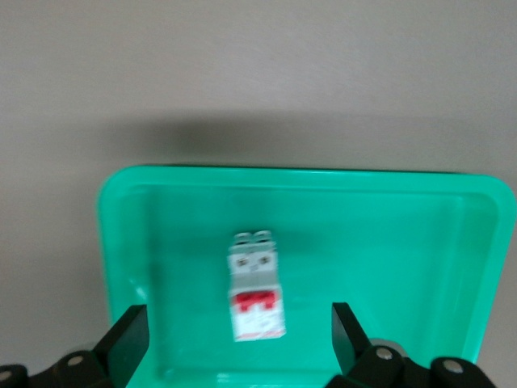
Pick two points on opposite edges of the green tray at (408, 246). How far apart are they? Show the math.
Real size ≈ 32.7 cm
Edges: (106, 275), (497, 281)
Size in the image = √((497 - 106)² + (281 - 275)²) = 391 px
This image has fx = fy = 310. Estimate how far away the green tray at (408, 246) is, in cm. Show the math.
Distance = focal length · real size / size in the image = 310 · 32.7 / 391 = 25.9 cm
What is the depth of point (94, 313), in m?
0.30
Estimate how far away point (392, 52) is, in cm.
24.0
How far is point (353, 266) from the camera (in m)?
0.29
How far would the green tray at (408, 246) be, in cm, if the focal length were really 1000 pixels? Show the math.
Distance = focal length · real size / size in the image = 1000 · 32.7 / 391 = 83.6 cm
